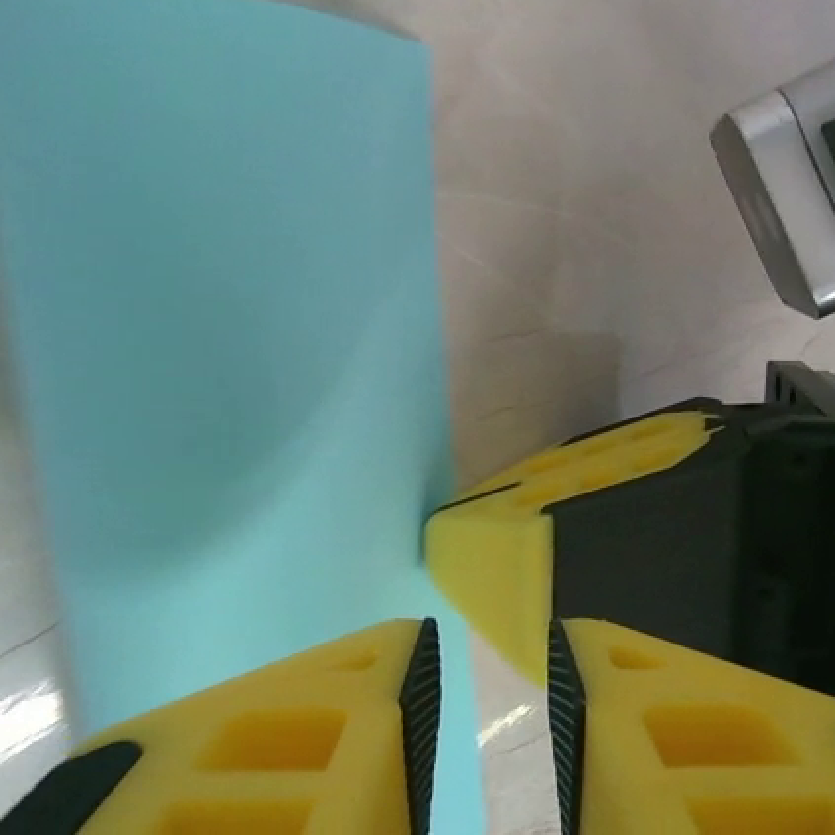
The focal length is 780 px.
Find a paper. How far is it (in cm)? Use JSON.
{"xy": [206, 162], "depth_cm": 13.1}
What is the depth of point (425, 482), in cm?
17.0
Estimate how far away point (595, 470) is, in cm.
15.4
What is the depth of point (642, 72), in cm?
19.1
